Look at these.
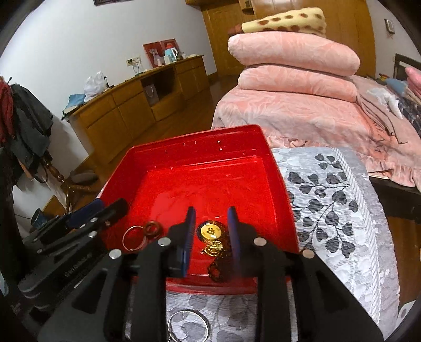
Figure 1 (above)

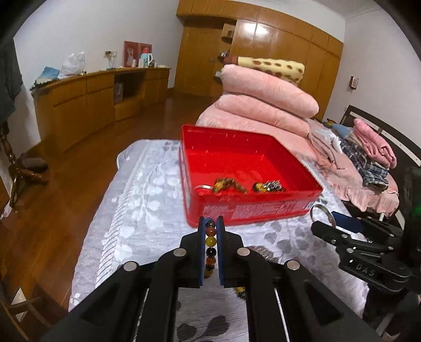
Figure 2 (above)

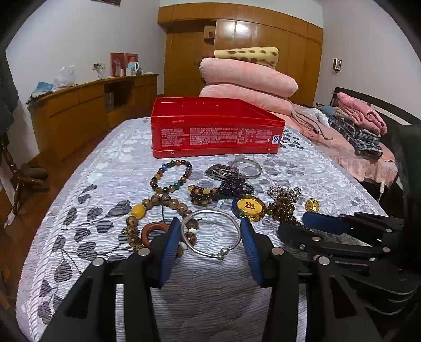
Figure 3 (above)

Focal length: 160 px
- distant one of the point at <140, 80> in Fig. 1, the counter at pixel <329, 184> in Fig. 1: point at <140, 80> in Fig. 1
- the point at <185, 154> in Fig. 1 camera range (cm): 29.4
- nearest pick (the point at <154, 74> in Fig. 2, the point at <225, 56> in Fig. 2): point at <154, 74> in Fig. 2
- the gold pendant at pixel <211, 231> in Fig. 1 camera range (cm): 19.3
